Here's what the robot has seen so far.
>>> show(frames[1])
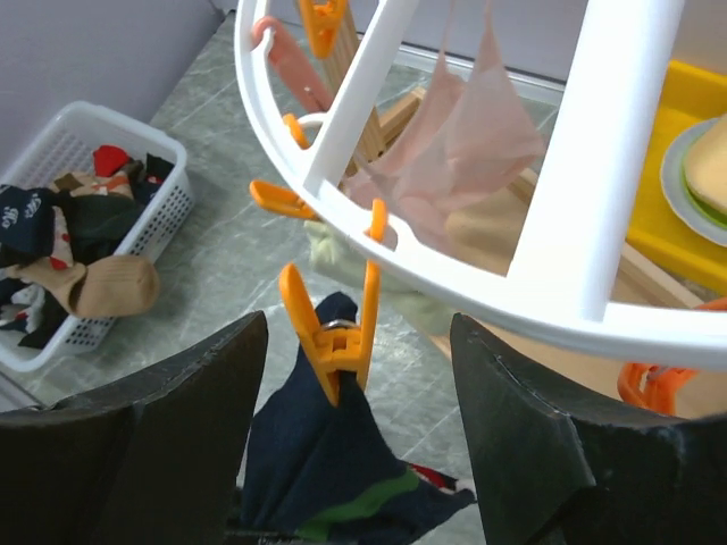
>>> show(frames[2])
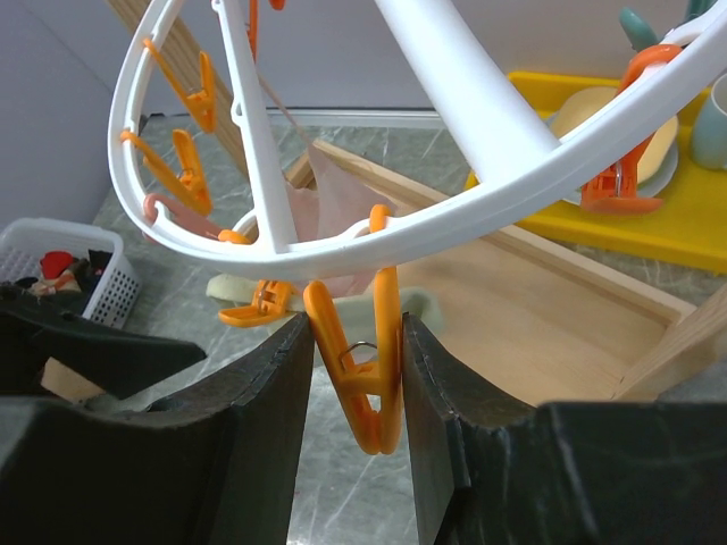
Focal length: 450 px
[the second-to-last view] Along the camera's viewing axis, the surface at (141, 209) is 0.583 meters out.
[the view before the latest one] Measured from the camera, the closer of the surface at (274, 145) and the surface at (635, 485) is the surface at (635, 485).
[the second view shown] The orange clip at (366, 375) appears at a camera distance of 0.140 meters.
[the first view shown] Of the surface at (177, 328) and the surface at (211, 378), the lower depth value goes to the surface at (211, 378).
